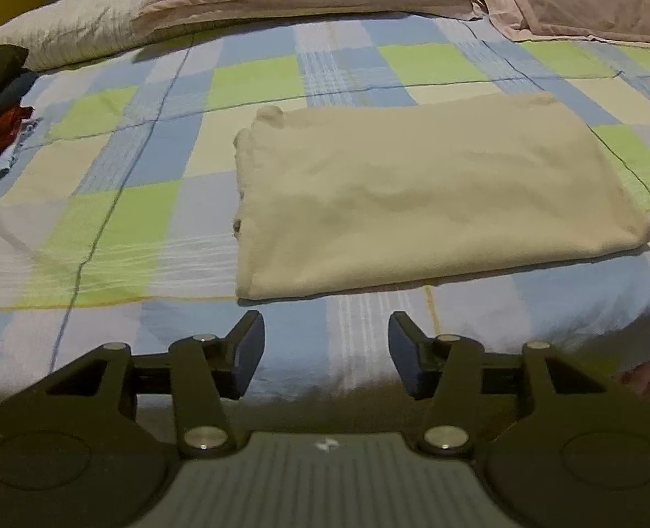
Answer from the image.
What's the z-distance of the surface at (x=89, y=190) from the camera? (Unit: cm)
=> Roughly 42.5 centimetres.
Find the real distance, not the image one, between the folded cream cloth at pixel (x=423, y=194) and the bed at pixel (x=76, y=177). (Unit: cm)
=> Roughly 42.0 centimetres.
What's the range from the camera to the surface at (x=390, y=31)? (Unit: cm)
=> Roughly 70.5 centimetres.
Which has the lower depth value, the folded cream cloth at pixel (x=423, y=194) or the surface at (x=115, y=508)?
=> The surface at (x=115, y=508).
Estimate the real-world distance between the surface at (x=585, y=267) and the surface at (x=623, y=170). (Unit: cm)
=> Roughly 18.0 centimetres.
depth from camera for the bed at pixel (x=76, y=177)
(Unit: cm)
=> Roughly 44.9 centimetres.
